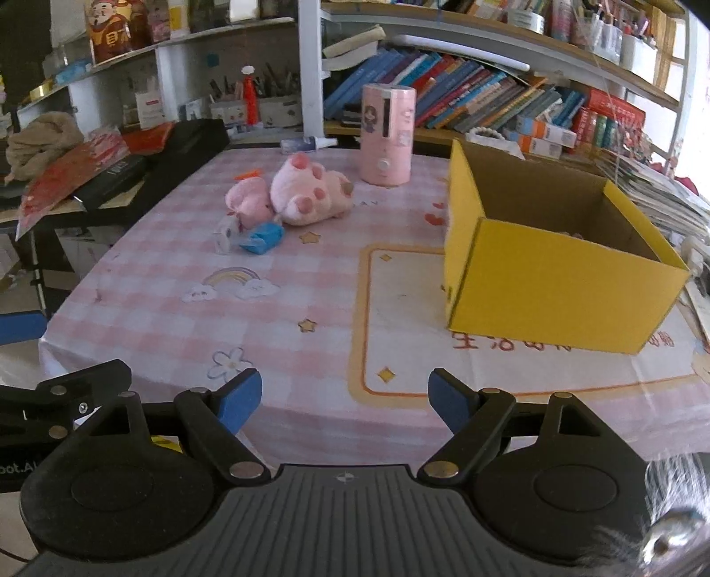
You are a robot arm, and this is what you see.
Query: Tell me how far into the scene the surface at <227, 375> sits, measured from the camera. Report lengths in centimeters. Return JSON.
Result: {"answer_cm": 25.5}
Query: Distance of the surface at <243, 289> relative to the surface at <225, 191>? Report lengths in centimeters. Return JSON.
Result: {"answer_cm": 26.4}
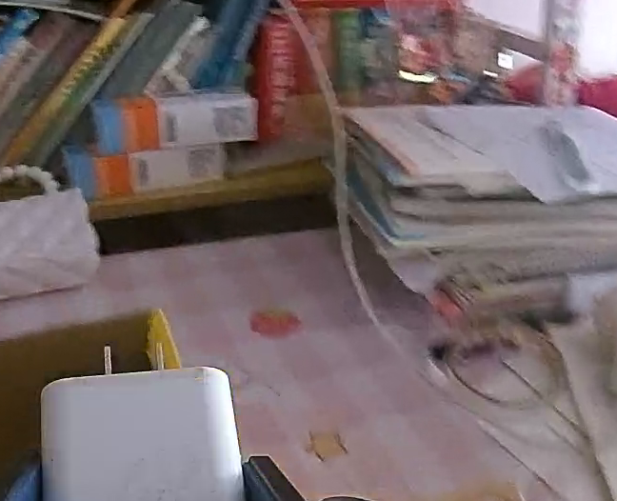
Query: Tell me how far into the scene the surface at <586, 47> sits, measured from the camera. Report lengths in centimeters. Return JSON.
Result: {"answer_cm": 111.0}
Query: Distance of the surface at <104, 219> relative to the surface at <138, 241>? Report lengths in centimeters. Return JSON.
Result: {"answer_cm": 4.0}
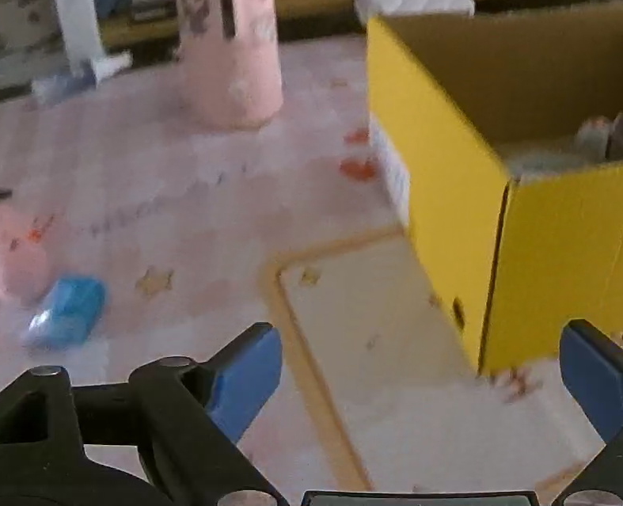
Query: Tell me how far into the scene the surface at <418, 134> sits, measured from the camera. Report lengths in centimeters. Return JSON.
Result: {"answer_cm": 31.4}
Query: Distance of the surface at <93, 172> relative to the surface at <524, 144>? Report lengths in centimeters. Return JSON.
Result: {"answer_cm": 36.0}
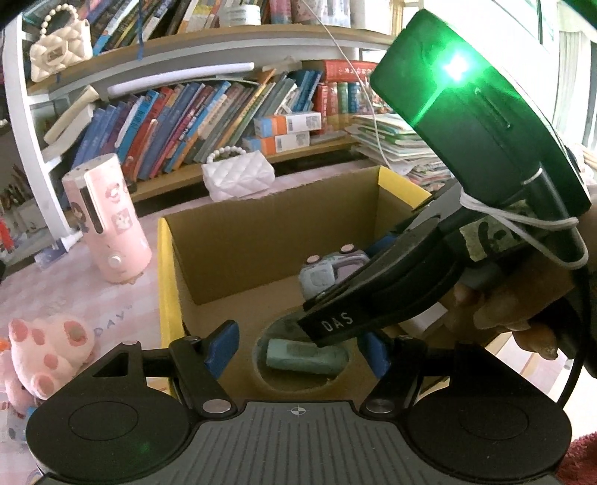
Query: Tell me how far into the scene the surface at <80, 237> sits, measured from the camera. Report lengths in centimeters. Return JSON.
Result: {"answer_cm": 41.9}
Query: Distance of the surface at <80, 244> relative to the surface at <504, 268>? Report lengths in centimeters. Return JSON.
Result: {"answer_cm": 60.5}
